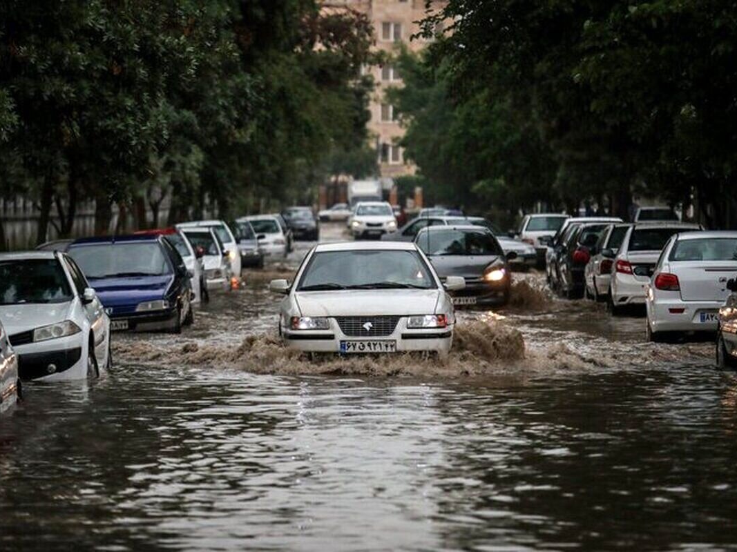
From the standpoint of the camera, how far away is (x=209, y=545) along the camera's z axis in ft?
32.0

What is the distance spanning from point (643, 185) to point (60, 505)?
5443 cm

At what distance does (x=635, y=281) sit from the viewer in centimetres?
3167

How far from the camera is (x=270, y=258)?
2669 inches

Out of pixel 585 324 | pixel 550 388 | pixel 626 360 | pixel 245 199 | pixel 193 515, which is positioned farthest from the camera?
pixel 245 199

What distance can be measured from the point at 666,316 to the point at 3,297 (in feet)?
28.5

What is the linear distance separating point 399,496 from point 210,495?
1.13m

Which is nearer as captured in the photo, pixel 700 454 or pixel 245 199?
pixel 700 454

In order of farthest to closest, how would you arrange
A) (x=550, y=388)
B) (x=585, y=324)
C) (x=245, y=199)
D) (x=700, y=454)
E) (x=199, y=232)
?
1. (x=245, y=199)
2. (x=199, y=232)
3. (x=585, y=324)
4. (x=550, y=388)
5. (x=700, y=454)

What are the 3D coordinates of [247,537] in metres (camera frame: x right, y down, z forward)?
(-0.61, 1.31, 10.03)

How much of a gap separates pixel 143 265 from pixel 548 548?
801 inches

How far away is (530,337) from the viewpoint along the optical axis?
2758 cm

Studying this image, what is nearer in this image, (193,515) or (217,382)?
(193,515)

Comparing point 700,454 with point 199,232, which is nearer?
point 700,454

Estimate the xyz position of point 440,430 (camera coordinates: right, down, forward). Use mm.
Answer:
(548, 1179, 15277)

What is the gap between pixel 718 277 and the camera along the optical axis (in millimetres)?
24764

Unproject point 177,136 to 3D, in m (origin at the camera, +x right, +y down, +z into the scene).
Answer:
(-3.94, -2.89, 41.32)

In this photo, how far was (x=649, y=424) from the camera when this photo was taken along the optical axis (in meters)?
15.8

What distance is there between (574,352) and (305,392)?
5542mm

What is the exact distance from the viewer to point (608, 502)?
11.3 m

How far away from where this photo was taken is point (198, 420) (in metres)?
16.4

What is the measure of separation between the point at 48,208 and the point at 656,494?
31.6 metres

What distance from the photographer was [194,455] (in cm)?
1387
